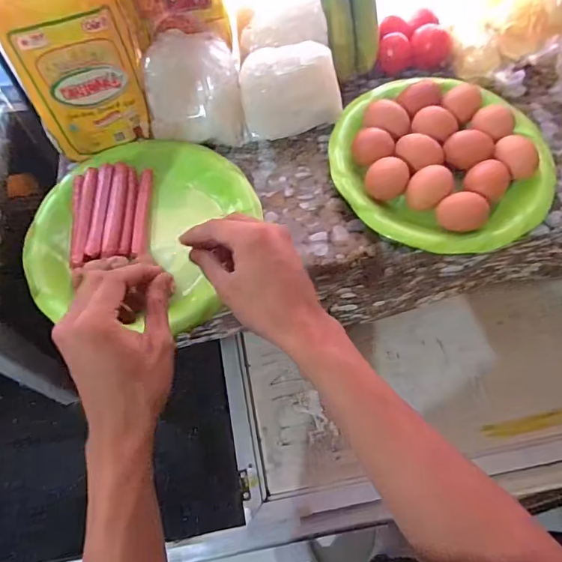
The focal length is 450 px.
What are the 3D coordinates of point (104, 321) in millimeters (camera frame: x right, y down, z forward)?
(-124, 29, 315)

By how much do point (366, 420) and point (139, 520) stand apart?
0.176 meters

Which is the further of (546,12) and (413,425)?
(546,12)

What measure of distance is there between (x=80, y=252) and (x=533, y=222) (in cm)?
47.1

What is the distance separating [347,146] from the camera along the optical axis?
51.5 cm

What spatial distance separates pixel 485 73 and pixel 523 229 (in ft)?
0.686

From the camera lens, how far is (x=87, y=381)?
0.312 m

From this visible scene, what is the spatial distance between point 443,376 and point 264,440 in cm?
27.8

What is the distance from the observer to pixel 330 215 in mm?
500

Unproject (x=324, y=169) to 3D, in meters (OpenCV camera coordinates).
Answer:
(0.050, -0.130, 0.524)

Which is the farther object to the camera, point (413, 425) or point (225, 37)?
point (225, 37)

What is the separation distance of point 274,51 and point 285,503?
0.541 meters

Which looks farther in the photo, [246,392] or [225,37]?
[246,392]

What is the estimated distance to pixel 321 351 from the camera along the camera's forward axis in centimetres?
34.0

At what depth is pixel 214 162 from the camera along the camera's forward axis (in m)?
0.509

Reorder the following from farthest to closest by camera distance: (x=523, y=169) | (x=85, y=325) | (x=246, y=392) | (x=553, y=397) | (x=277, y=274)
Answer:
(x=553, y=397) > (x=246, y=392) > (x=523, y=169) > (x=277, y=274) > (x=85, y=325)

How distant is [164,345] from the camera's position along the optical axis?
0.337m

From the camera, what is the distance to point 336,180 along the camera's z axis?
1.620 feet

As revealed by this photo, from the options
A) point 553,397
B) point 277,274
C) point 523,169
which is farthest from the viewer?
point 553,397

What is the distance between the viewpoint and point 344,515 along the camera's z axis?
57.4 cm

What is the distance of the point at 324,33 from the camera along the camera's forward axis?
1.702 ft

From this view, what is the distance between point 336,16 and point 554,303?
1.702 ft

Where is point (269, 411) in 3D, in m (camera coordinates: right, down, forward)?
(-0.016, 0.179, 0.615)
